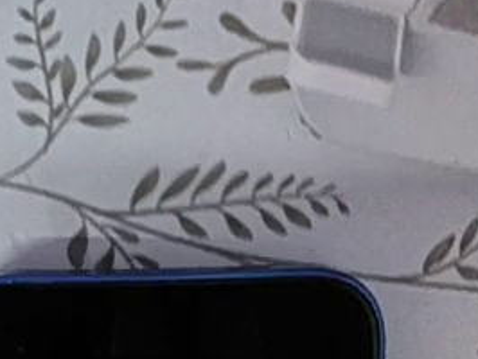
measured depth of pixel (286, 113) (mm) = 101
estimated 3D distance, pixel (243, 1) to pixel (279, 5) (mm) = 6
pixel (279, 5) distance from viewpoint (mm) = 100
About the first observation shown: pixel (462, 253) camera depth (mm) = 103
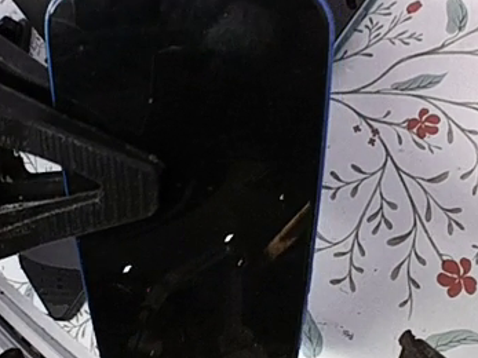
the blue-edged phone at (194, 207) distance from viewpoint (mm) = 126
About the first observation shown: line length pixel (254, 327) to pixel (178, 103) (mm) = 38
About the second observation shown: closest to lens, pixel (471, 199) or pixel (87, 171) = pixel (87, 171)
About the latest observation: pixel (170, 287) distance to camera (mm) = 138
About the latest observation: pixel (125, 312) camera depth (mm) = 144
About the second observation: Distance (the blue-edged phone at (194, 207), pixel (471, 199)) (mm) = 135
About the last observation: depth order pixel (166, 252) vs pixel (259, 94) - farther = pixel (166, 252)
